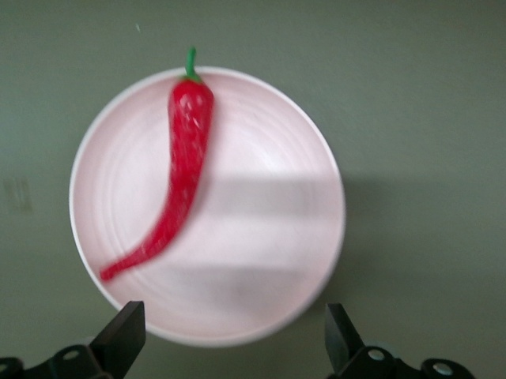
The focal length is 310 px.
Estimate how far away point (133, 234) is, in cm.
23.5
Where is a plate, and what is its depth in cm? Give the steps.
Pixel: (254, 254)
Edge pixels: (69, 206), (344, 206)
Size in the image = 344 - 69 = 275 px
Physical size: about 19.3 cm
Depth = focal length * physical size / size in the image = 310 * 19.3 / 275 = 21.8 cm
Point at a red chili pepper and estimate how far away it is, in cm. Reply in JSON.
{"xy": [190, 99], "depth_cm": 20.1}
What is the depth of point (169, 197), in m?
0.222
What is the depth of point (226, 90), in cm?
21.0
